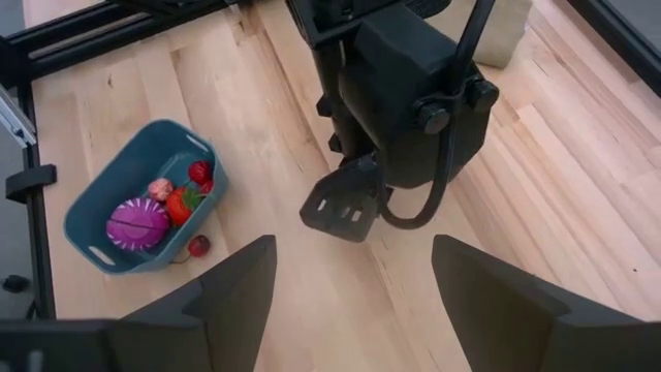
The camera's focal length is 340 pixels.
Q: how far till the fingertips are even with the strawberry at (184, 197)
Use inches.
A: 9.0 in
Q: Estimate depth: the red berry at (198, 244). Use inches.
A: 13.9 in
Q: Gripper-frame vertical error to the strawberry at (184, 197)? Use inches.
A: 3.0 in down
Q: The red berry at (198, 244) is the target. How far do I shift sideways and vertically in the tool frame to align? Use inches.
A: 5.8 in left, 4.9 in down
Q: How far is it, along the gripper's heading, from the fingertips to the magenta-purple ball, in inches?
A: 8.2 in
